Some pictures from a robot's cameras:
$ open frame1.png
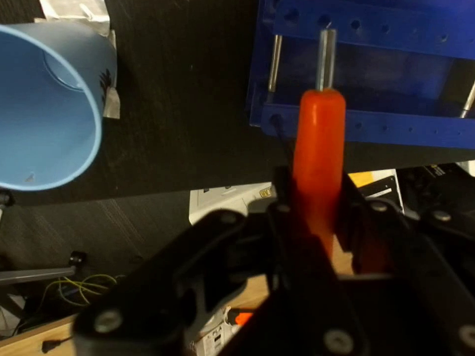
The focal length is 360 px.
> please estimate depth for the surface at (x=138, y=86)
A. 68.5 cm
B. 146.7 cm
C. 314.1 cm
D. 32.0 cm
D
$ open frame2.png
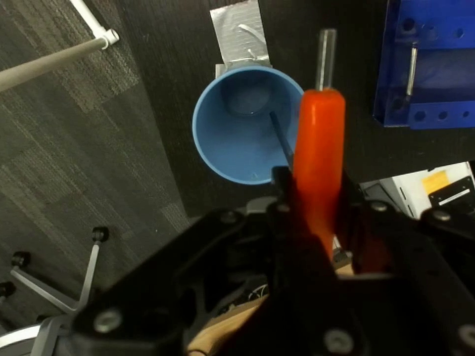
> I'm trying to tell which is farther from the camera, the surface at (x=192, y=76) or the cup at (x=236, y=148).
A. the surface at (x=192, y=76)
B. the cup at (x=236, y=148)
A
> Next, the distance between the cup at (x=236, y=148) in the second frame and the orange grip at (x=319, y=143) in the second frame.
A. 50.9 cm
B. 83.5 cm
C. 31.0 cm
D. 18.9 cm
D
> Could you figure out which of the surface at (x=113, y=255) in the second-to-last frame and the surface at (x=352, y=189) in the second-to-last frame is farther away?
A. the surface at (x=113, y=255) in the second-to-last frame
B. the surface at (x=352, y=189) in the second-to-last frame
A
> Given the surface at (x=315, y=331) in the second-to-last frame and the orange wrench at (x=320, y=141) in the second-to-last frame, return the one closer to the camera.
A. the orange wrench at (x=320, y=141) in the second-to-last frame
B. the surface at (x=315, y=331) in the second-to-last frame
B
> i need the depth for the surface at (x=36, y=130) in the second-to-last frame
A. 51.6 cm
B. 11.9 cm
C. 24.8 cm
C
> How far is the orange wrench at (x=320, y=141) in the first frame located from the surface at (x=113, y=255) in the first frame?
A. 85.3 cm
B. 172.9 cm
B
